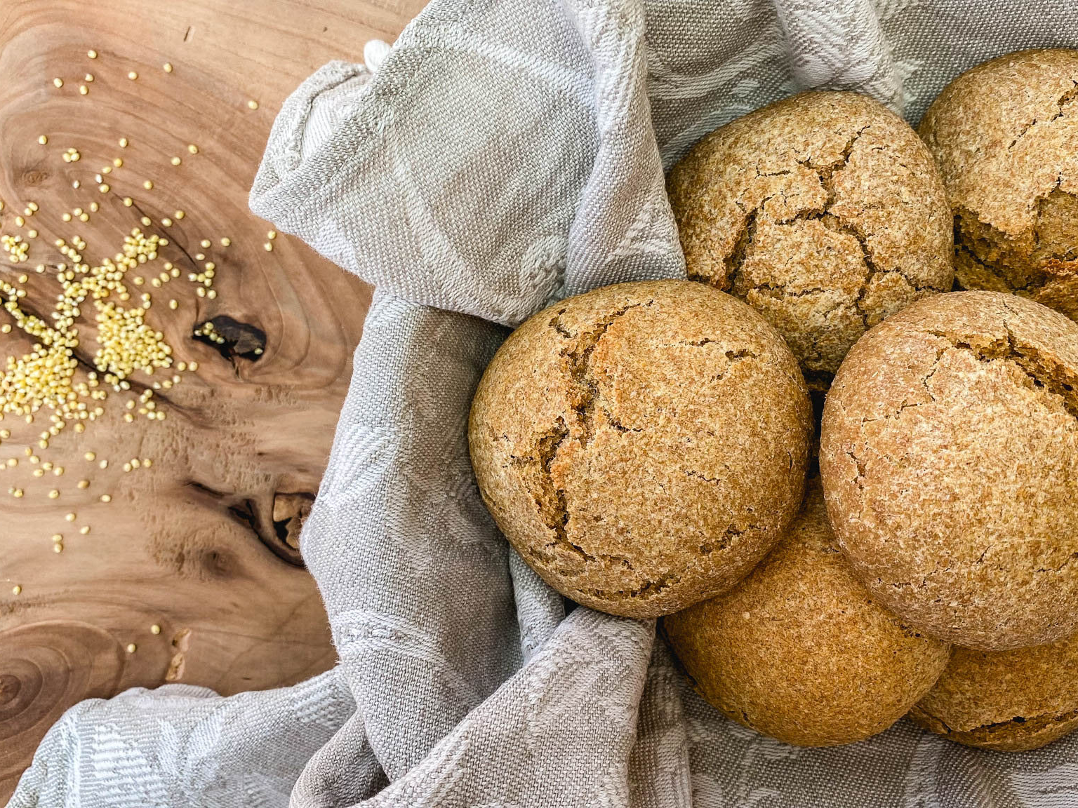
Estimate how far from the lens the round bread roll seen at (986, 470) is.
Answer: Close to 10.0 in.
